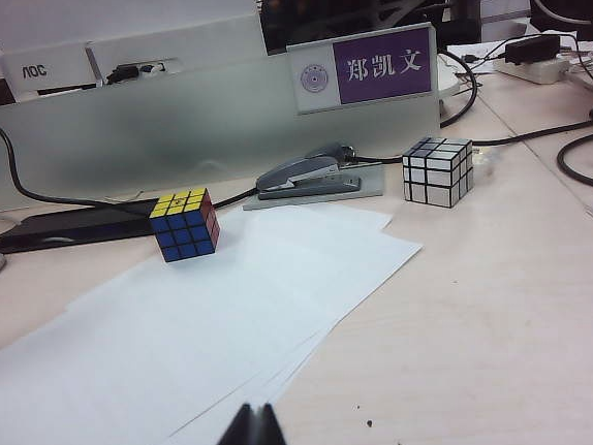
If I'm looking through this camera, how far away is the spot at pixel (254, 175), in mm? I'd estimate 706 mm.
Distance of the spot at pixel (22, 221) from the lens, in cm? Approximately 69.8 cm.
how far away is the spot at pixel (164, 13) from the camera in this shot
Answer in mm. About 741 mm.
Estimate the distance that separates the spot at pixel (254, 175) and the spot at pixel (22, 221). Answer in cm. About 34.8 cm, straight-line.
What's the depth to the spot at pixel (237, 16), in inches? Somewhere near 28.2 in.
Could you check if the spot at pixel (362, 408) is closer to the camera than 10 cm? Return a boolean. False
